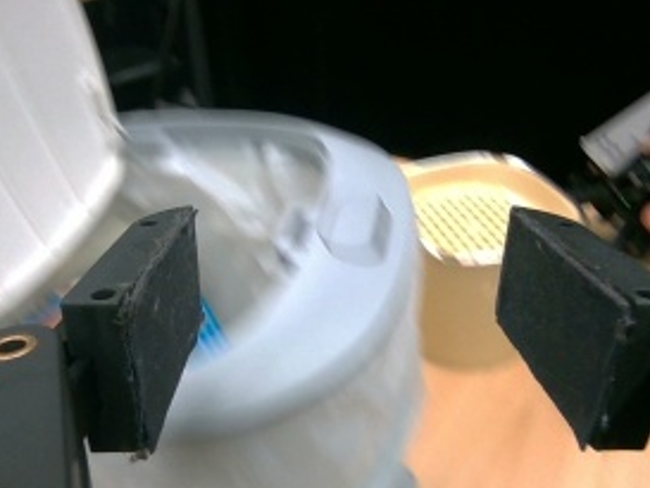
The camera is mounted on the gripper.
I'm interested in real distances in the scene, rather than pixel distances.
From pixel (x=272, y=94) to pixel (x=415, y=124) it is fifty-four centimetres.
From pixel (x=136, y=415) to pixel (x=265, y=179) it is twenty-one centimetres.
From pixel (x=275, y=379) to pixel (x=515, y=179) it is thirty-eight centimetres.
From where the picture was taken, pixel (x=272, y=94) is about one hundred sixty-six centimetres away.
